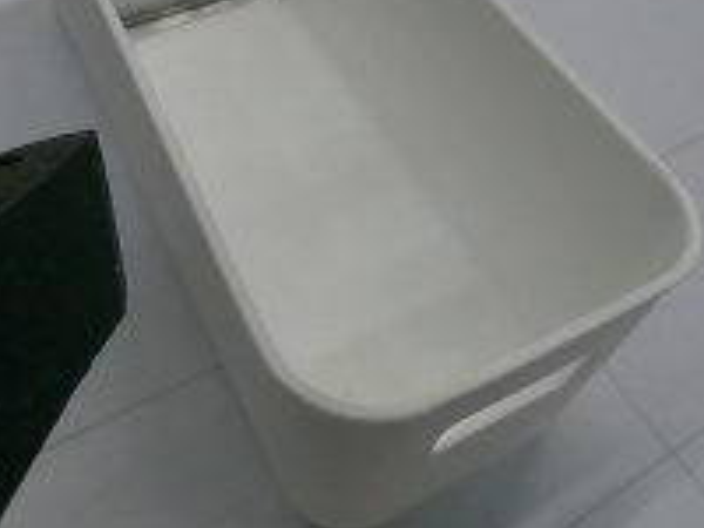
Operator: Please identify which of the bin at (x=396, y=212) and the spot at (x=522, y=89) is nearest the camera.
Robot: The spot at (x=522, y=89)
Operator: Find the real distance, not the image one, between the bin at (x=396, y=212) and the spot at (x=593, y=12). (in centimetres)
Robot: 16.1 centimetres
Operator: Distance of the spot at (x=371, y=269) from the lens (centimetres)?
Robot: 25.5 centimetres
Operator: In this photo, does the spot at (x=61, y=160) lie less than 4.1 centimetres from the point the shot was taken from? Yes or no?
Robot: No
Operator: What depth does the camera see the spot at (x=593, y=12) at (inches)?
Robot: 13.6 inches
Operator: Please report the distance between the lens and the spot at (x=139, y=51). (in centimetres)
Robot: 30.9 centimetres
